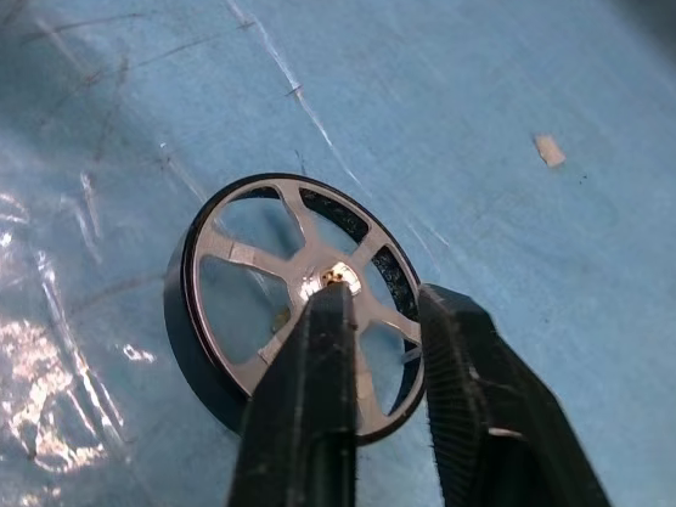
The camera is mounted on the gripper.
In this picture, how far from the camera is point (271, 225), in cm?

It's 16.5 centimetres away.

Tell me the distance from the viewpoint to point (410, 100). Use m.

Its depth is about 0.229 metres.

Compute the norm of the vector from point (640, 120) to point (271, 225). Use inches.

About 10.7 inches, straight-line.

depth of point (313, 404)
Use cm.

About 6.3 centimetres.

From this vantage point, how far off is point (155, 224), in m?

The camera is 0.154 metres from point (155, 224).

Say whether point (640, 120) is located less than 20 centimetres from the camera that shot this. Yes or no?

no

